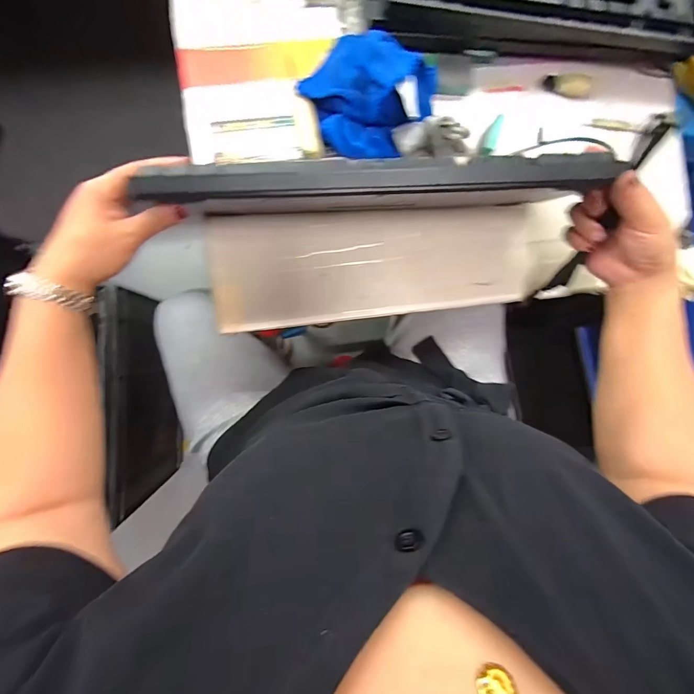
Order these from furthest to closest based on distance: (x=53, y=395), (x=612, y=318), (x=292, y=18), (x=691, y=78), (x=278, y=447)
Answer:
(x=691, y=78) > (x=292, y=18) > (x=612, y=318) > (x=53, y=395) > (x=278, y=447)

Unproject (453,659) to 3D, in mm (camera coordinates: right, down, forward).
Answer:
(39, 116, 126)

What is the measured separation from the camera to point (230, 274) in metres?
0.42

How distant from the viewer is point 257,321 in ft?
1.45

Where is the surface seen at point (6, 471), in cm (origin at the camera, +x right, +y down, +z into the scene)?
(-27.1, 9.9, 27.1)

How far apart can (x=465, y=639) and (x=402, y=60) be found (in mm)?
487

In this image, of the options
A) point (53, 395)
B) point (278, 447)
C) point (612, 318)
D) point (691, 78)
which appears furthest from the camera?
point (691, 78)

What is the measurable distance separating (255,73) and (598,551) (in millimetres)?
576

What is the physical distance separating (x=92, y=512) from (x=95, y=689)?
0.728 feet

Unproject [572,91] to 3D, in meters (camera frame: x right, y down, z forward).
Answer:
(0.295, -0.335, 0.448)

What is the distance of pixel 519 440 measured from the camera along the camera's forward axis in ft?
0.74

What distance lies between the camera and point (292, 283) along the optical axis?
46.3cm

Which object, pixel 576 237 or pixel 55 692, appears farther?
pixel 576 237

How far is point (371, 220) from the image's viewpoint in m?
0.46

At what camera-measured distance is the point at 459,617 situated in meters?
0.14

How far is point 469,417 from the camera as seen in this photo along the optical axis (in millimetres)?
238

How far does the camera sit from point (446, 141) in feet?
1.34

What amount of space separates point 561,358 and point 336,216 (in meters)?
0.63

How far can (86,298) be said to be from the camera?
306mm

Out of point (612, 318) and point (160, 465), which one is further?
point (160, 465)

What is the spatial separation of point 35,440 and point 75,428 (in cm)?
3.0

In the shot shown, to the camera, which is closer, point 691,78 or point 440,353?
point 440,353

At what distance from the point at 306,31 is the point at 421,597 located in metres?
0.59
